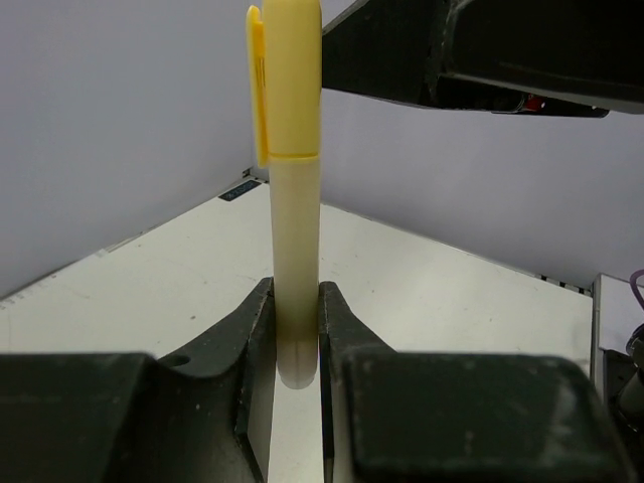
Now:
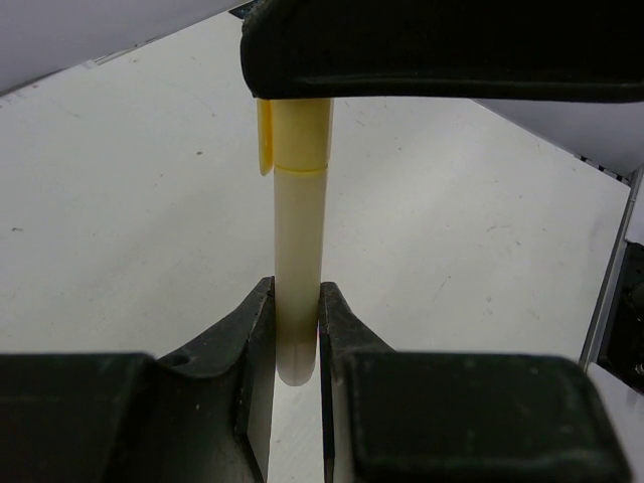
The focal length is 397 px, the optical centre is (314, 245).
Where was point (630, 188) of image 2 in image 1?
[592, 299]
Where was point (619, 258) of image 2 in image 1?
[598, 367]
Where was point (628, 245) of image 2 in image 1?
[604, 352]
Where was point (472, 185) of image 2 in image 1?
[443, 315]
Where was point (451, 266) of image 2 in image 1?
hidden
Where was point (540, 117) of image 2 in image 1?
[495, 247]
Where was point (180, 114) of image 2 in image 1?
[176, 285]
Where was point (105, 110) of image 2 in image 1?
[111, 289]
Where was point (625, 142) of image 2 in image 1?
[574, 259]
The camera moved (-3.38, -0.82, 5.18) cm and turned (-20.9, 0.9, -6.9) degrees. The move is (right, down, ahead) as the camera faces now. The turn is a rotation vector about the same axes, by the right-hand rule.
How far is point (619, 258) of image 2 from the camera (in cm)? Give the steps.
Same point in image 1: (598, 367)
Lens distortion: small
Without the rotation = (598, 367) rotated by (20.9, -0.9, 6.9) degrees = (566, 249)
Parallax in x = 566 - 619 = -53 px
Pixels from centre = 566 - 314 = 252 px
Depth = (focal length · move right - pixels from centre · move ahead) / parallax = (397 · (-3.38) - 252 · 5.18) / (-53) = (-1341.86 - 1305.36) / (-53) = -2647.22 / (-53) = 49.9 cm
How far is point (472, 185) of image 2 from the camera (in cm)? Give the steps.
Same point in image 1: (443, 315)
Lens distortion: small
Without the rotation = (443, 315) rotated by (20.9, -0.9, 6.9) degrees = (435, 184)
Parallax in x = 435 - 472 = -37 px
Pixels from centre = 435 - 314 = 121 px
Depth = (focal length · move right - pixels from centre · move ahead) / parallax = (397 · (-3.38) - 121 · 5.18) / (-37) = (-1341.86 - 626.78) / (-37) = -1968.64 / (-37) = 53.2 cm
